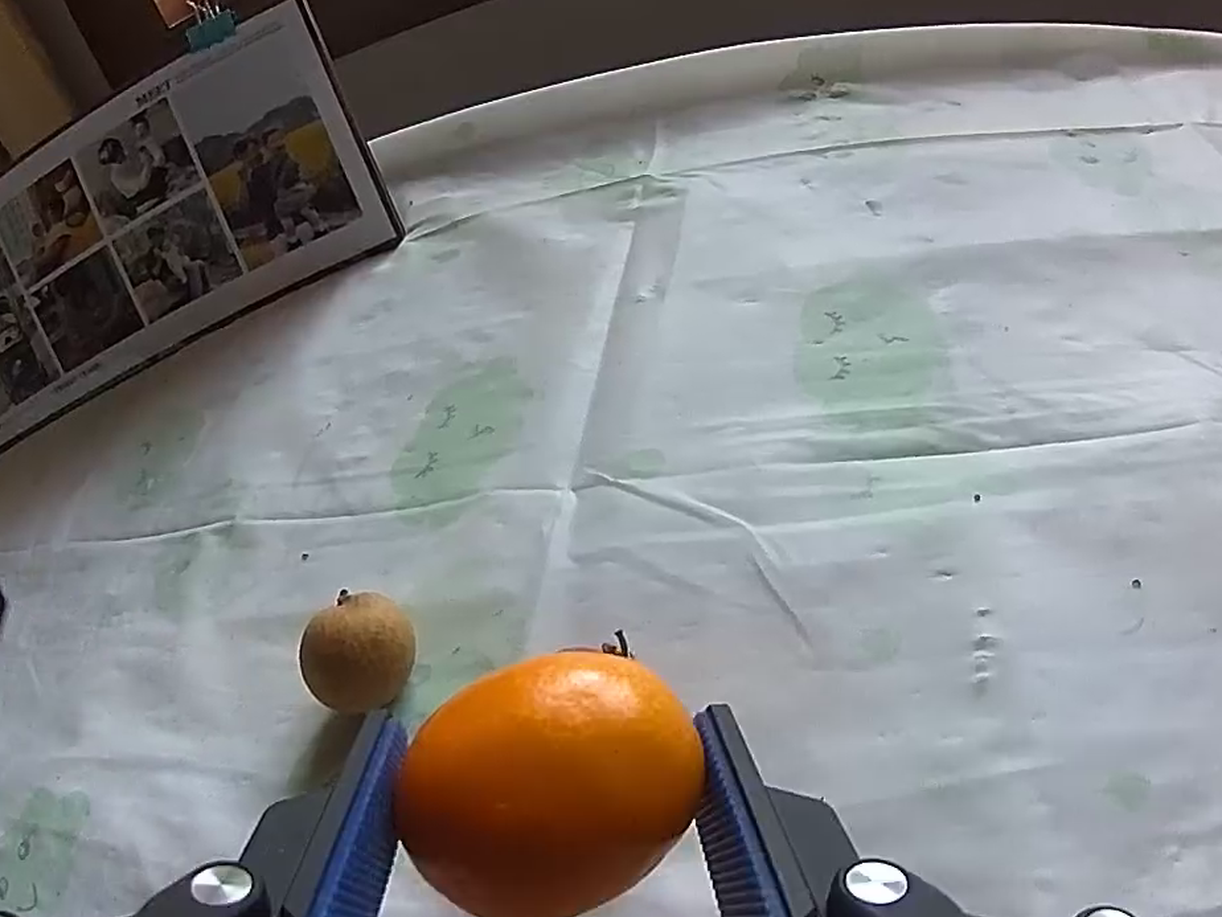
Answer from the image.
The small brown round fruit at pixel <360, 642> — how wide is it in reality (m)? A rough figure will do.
Approx. 0.03 m.
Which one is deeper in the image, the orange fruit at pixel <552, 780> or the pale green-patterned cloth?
The pale green-patterned cloth.
